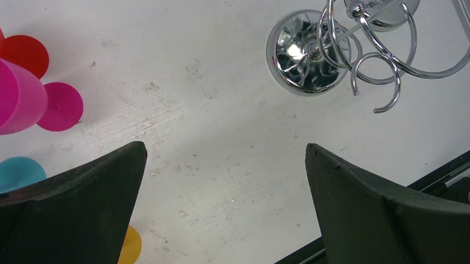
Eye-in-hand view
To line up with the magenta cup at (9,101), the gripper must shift left.
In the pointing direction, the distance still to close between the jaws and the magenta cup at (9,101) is 0.085 m.
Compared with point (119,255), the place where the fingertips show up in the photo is higher.
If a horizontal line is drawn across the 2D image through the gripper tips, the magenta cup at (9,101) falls above it.
